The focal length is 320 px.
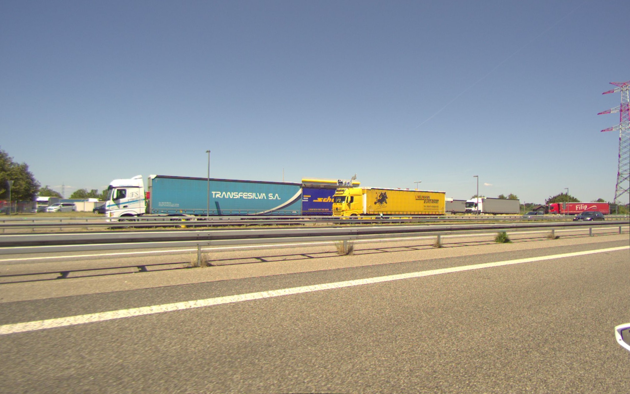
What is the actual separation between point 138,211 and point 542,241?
87.6 ft

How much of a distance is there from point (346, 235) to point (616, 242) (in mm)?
11391

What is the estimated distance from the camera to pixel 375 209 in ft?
122

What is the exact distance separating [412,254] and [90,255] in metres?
8.41

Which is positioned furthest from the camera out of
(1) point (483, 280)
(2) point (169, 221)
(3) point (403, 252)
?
(2) point (169, 221)

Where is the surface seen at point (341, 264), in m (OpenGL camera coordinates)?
(0.54, -1.41, -7.33)

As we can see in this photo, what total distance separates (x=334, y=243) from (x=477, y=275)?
5.25m

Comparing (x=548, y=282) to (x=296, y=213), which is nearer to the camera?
(x=548, y=282)

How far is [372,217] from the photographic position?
33.1m

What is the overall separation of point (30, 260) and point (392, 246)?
9.55 meters

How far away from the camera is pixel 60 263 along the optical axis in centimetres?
695

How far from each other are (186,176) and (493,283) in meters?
25.6

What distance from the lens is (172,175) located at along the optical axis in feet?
86.9

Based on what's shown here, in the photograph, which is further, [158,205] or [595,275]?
[158,205]

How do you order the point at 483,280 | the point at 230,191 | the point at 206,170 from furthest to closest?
the point at 230,191
the point at 206,170
the point at 483,280

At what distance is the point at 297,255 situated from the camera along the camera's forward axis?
842 centimetres

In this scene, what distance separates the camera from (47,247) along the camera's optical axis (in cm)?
555

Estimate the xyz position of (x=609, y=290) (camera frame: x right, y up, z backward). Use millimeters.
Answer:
(5050, -1509, -5594)

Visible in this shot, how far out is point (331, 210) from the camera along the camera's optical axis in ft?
120

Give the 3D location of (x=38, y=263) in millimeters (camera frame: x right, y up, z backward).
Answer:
(-5985, -1316, -6926)

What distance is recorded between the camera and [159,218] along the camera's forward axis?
76.9 ft

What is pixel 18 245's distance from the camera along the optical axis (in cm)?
540

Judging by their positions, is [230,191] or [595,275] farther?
[230,191]
